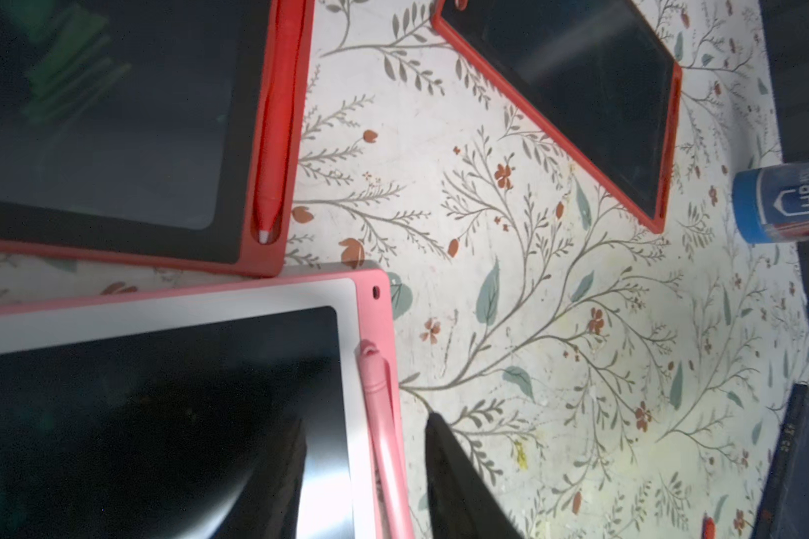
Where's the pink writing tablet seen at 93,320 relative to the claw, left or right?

left

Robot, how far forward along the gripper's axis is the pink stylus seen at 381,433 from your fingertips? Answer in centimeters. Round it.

2 cm

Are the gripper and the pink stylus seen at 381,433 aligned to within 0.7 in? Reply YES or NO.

NO

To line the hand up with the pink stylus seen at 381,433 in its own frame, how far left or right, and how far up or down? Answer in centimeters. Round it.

right 1 cm, then down 3 cm

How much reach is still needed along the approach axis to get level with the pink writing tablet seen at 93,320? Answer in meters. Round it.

0.01 m

